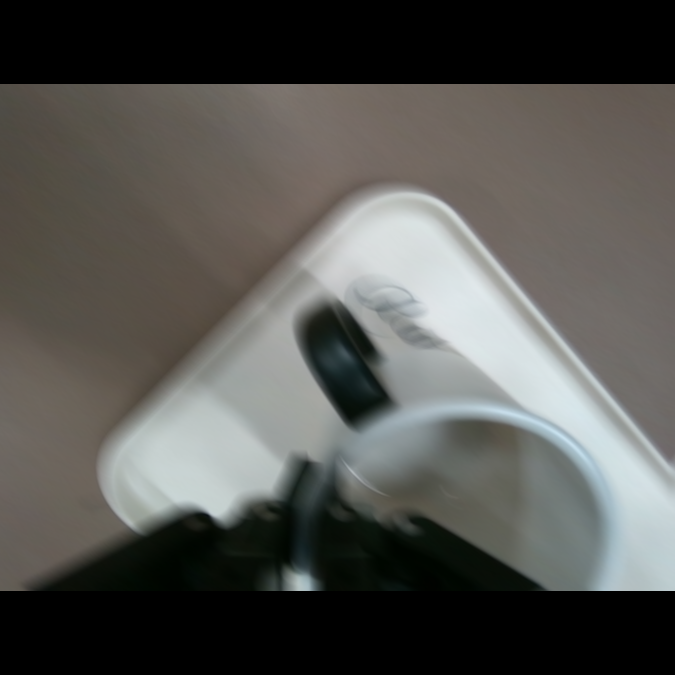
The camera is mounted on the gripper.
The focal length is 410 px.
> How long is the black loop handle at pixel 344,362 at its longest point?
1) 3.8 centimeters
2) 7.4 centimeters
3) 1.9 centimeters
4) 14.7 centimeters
1
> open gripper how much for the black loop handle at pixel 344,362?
1.6 centimeters.
